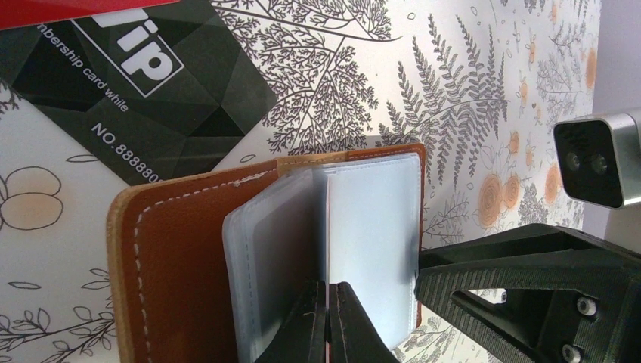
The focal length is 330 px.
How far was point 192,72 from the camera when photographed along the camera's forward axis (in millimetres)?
96

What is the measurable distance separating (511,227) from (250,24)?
263mm

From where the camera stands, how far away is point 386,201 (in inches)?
5.93

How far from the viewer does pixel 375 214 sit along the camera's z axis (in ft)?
0.48

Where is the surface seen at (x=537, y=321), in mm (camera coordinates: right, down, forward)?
(107, 70, 160)

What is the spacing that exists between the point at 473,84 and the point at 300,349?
202 mm

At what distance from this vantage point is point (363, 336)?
61 millimetres

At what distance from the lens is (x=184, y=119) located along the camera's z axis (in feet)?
0.32

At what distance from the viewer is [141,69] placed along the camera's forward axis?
88mm

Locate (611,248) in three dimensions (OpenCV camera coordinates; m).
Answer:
(0.126, 0.030, 0.142)

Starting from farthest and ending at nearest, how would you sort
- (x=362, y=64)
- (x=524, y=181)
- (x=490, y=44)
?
(x=524, y=181)
(x=490, y=44)
(x=362, y=64)

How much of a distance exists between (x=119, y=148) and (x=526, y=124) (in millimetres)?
296

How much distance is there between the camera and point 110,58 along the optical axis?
3.27 inches

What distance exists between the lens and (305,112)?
4.92 inches

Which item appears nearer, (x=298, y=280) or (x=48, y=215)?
(x=48, y=215)

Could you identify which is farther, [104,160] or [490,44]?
[490,44]

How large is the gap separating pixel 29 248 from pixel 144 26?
62 mm

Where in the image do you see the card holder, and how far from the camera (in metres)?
(182, 257), 0.088 metres

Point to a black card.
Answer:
[150, 83]
